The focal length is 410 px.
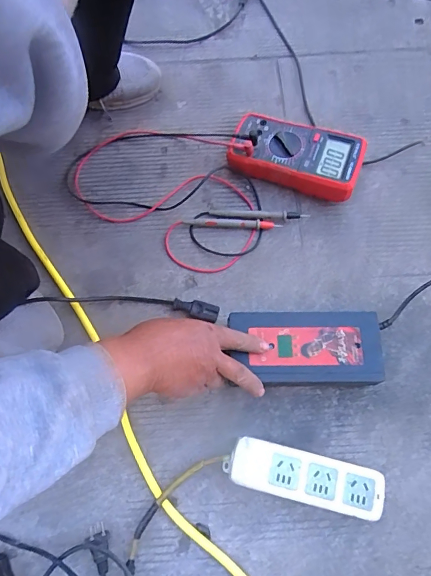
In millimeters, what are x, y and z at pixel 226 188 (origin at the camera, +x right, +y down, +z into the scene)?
(16, -143, 596)

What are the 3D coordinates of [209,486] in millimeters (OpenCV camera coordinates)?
(-7, 231, 482)

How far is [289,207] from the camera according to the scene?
23.11 inches

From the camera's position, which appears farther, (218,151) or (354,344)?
(218,151)

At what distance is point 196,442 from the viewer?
0.492 metres

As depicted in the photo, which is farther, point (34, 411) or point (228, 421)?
point (228, 421)

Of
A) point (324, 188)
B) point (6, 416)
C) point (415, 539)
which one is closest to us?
point (6, 416)

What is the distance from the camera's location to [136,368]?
1.169 feet

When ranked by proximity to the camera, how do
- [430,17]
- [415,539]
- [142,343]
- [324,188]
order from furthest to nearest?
[430,17] → [324,188] → [415,539] → [142,343]

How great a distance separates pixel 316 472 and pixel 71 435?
28.7 centimetres

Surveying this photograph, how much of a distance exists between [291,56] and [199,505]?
0.663m

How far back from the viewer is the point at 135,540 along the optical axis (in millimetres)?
452

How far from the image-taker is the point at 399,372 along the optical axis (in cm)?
51.8

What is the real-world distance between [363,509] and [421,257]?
32.7cm

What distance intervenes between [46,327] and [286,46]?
0.566m

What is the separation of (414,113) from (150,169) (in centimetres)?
40.7

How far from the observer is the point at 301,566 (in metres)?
0.456

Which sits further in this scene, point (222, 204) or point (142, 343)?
point (222, 204)

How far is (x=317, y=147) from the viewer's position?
1.863 ft

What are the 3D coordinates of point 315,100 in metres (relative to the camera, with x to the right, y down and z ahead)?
(0.154, -0.290, 0.640)

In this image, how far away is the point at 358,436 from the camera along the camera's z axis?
1.633 ft

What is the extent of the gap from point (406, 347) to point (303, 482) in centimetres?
21.4

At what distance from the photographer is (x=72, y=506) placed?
47.2 cm
